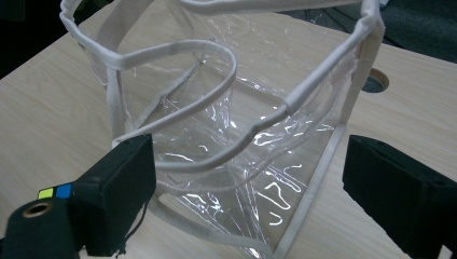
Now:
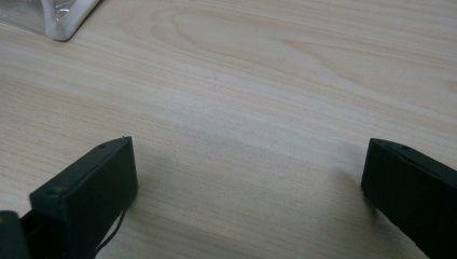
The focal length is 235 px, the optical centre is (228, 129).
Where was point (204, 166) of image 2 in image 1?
out of view
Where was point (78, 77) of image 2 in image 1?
out of view
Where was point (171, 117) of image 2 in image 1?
out of view
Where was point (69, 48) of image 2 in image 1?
out of view
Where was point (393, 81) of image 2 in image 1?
out of view
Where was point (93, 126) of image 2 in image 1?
out of view
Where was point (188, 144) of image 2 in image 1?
out of view
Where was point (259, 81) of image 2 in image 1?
out of view
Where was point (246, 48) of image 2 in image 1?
out of view
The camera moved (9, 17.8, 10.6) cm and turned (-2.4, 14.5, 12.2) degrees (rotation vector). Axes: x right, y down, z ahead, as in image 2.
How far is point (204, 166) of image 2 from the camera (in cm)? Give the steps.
In image 1: out of view, so can't triangulate
Depth by eye ≈ 10.3 cm
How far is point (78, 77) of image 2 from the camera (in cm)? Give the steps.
In image 1: out of view, so can't triangulate
Depth by eye ≈ 12.4 cm
